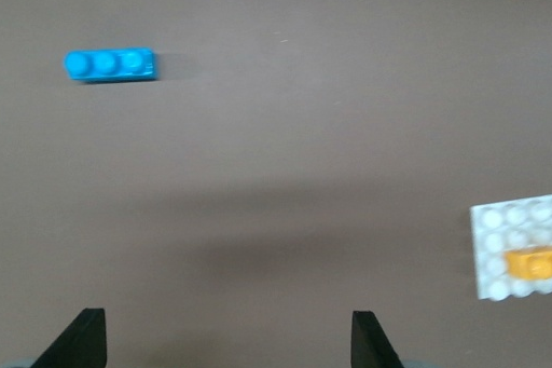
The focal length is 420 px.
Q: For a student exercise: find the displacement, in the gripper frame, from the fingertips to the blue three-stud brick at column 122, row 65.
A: left by 14.5cm, up by 14.5cm and forward by 32.8cm
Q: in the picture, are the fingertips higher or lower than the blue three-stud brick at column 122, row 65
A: lower
